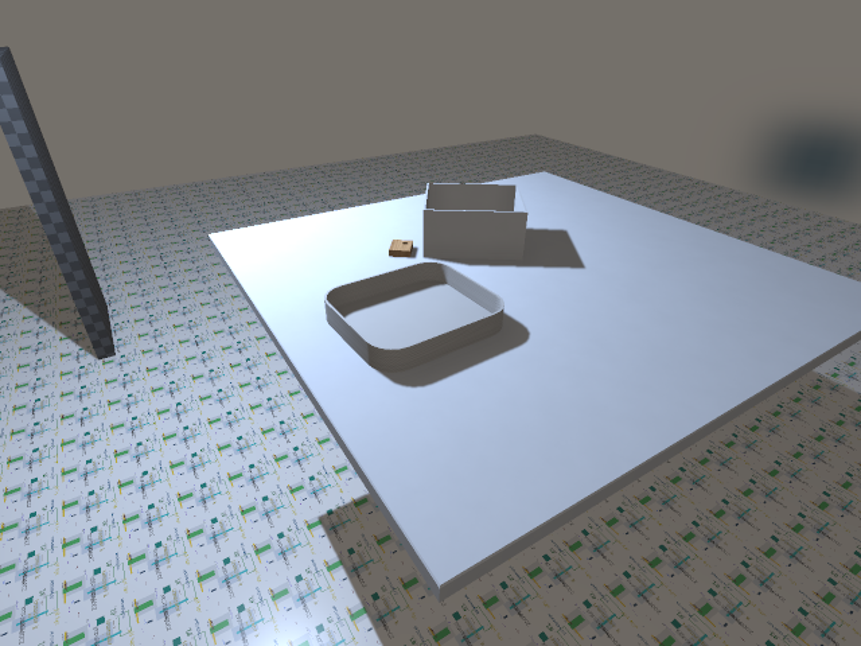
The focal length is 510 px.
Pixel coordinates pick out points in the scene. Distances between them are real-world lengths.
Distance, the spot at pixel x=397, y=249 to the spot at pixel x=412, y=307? 0.247m
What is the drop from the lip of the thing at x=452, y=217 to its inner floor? 0.111m
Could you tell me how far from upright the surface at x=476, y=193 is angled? 0°
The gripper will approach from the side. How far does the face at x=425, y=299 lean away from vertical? 90°
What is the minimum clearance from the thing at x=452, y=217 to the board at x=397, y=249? 0.027m
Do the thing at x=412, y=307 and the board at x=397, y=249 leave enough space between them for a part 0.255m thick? No
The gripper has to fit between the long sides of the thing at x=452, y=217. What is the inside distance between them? 0.196m
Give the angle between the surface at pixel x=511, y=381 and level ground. 0°
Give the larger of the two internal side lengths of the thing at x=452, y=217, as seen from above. 0.223m
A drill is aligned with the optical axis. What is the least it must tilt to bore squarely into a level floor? 58°
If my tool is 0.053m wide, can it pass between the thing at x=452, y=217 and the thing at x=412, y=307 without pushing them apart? Yes
